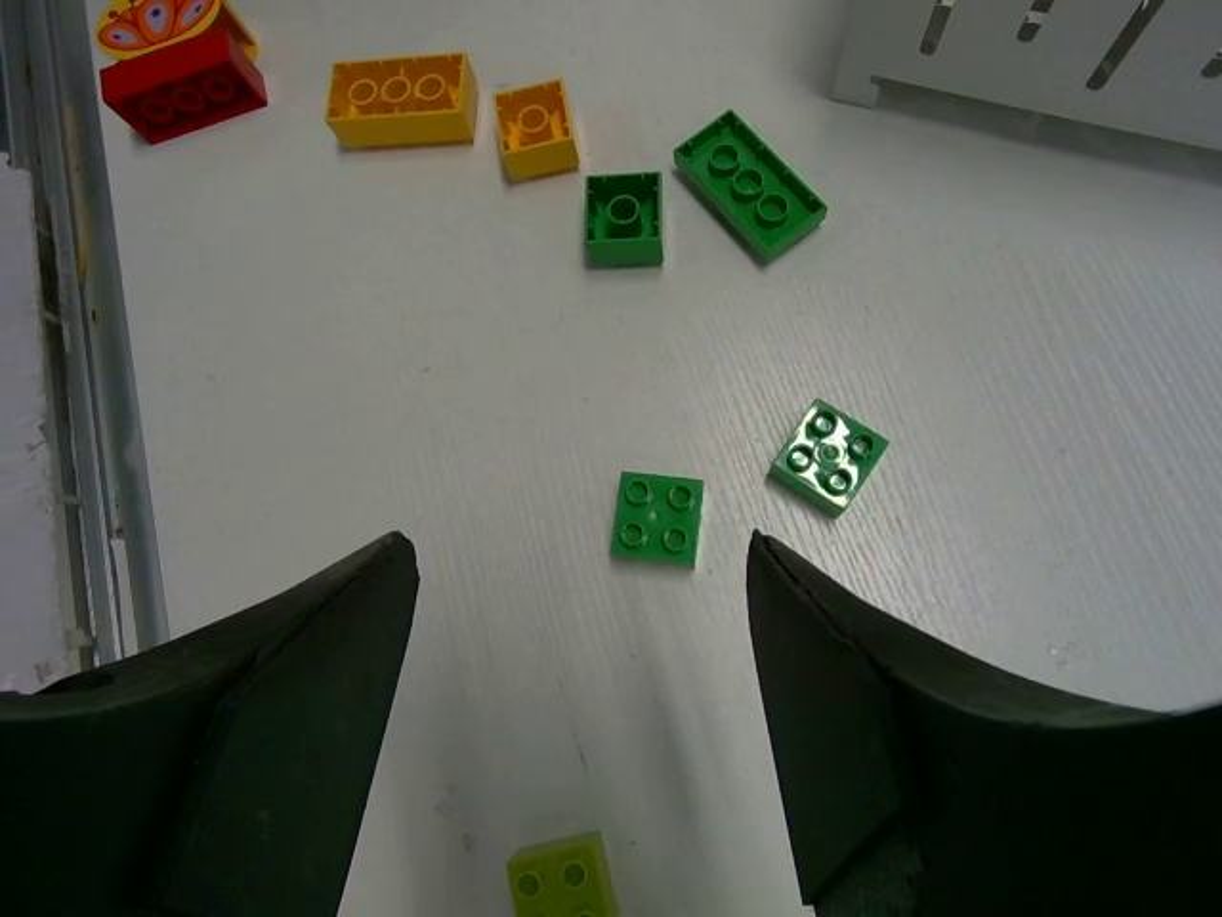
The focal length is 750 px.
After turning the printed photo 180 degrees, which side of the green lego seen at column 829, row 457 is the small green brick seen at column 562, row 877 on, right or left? right
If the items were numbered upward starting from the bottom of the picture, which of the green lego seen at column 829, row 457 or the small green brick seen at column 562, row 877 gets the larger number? the green lego
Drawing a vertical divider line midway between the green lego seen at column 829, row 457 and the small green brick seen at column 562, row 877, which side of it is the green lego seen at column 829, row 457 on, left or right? right
